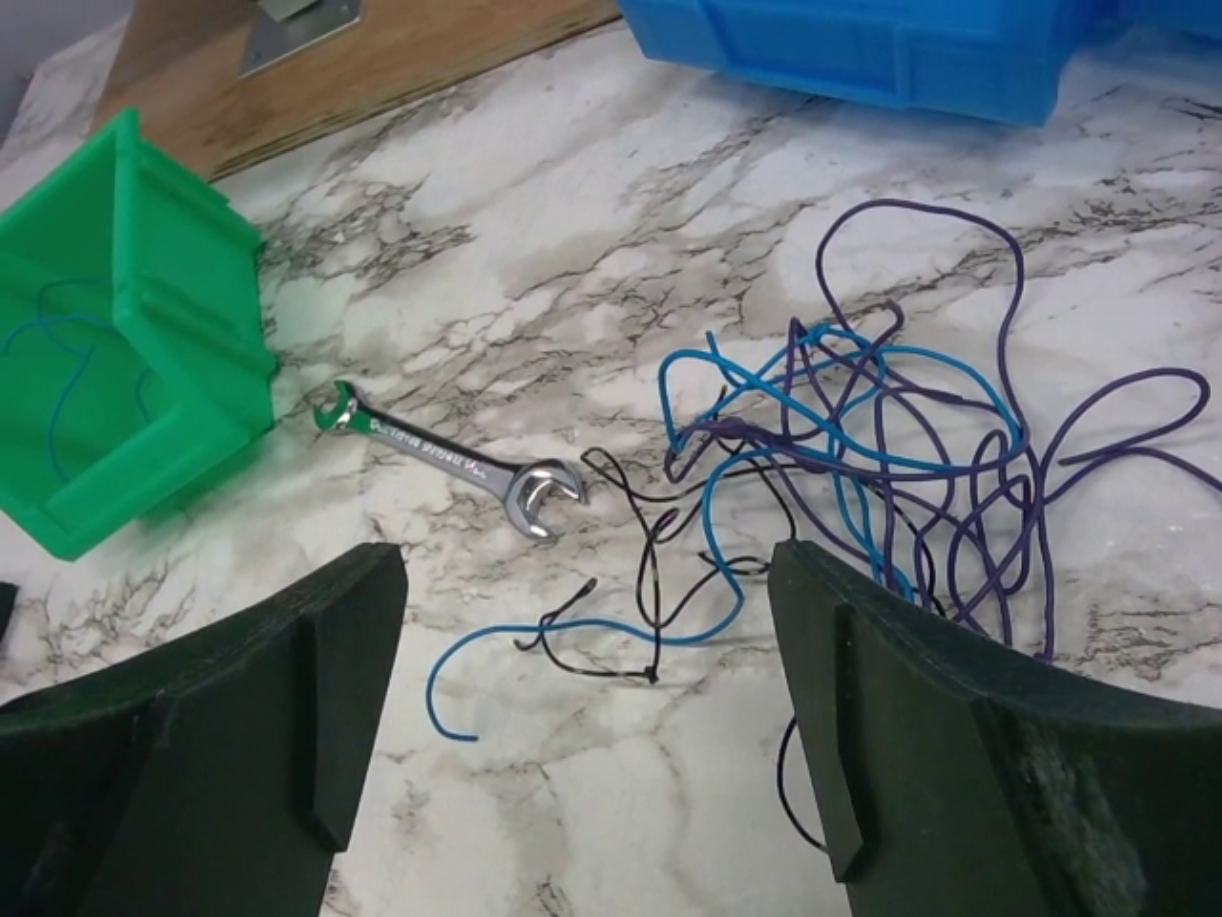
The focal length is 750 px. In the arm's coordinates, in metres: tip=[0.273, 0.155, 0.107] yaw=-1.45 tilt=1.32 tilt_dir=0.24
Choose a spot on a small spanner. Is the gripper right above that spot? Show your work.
Small spanner: at (520, 486)
Going straight down, the gripper lands at: (734, 641)
Error right in the picture ~ -0.074 m
Error up in the picture ~ 0.062 m
Picture right, in the arm's axes = (cos(yaw), sin(yaw)) = (cos(-1.45), sin(-1.45)) = (0.121, -0.993)
Picture up, in the arm's axes = (-sin(yaw), cos(yaw)) = (0.993, 0.121)
Move = error right * picture right + error up * picture up = -0.074 * (0.121, -0.993) + 0.062 * (0.993, 0.121) = (0.053, 0.081) m
Goal = tip + move = (0.273, 0.155) + (0.053, 0.081) = (0.326, 0.236) m
Length of the move = sqrt(0.053**2 + 0.081**2) = 0.097 m
Lined up (within 0.02 m)? 0.097 >= 0.02, so no
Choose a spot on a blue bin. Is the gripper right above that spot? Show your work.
Blue bin: at (986, 58)
Going straight down, the gripper lands at: (734, 641)
Error right in the picture ~ 0.099 m
Error up in the picture ~ 0.137 m
Picture right, in the arm's axes = (cos(yaw), sin(yaw)) = (cos(-1.45), sin(-1.45)) = (0.121, -0.993)
Picture up, in the arm's axes = (-sin(yaw), cos(yaw)) = (0.993, 0.121)
Move = error right * picture right + error up * picture up = 0.099 * (0.121, -0.993) + 0.137 * (0.993, 0.121) = (0.148, -0.082) m
Goal = tip + move = (0.273, 0.155) + (0.148, -0.082) = (0.421, 0.073) m
Length of the move = sqrt(0.148**2 + (-0.082)**2) = 0.169 m
Lined up (within 0.02 m)? 0.169 >= 0.02, so no
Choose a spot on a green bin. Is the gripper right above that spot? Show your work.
Green bin: at (121, 405)
Going straight down, the gripper lands at: (734, 641)
Error right in the picture ~ -0.321 m
Error up in the picture ~ 0.152 m
Picture right, in the arm's axes = (cos(yaw), sin(yaw)) = (cos(-1.45), sin(-1.45)) = (0.121, -0.993)
Picture up, in the arm's axes = (-sin(yaw), cos(yaw)) = (0.993, 0.121)
Move = error right * picture right + error up * picture up = -0.321 * (0.121, -0.993) + 0.152 * (0.993, 0.121) = (0.112, 0.337) m
Goal = tip + move = (0.273, 0.155) + (0.112, 0.337) = (0.385, 0.492) m
Length of the move = sqrt(0.112**2 + 0.337**2) = 0.355 m
Lined up (within 0.02 m)? 0.355 >= 0.02, so no
